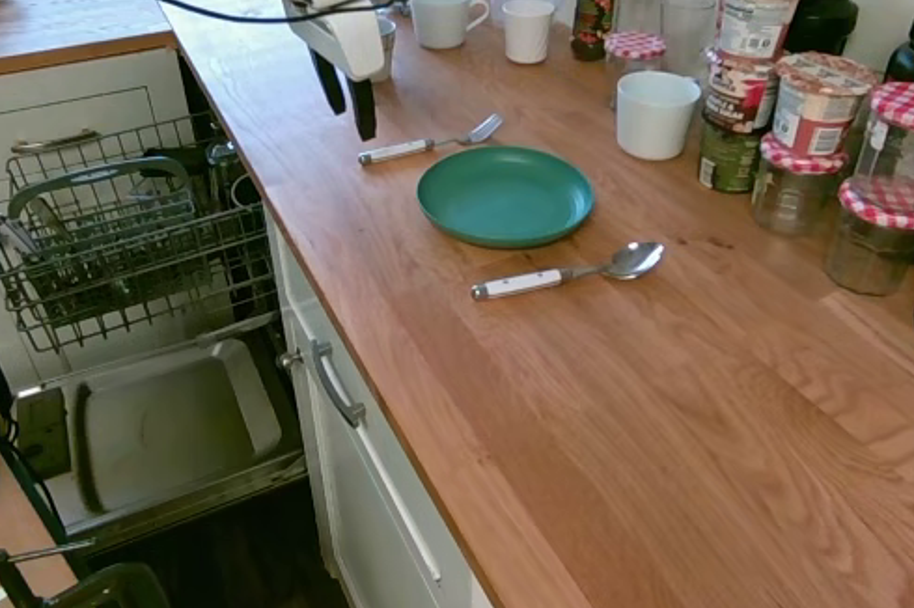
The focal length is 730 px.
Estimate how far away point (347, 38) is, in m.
0.71
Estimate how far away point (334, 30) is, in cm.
70.3
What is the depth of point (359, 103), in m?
0.79
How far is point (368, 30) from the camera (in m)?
0.72
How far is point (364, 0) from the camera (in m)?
0.71
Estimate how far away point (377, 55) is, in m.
0.73
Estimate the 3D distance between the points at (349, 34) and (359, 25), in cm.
1.3
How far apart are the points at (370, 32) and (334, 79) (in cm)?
16.8
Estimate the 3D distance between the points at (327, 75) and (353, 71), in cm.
15.0
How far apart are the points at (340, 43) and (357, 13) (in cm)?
3.3
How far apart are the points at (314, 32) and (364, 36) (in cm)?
9.9
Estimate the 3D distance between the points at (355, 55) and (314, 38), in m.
0.10
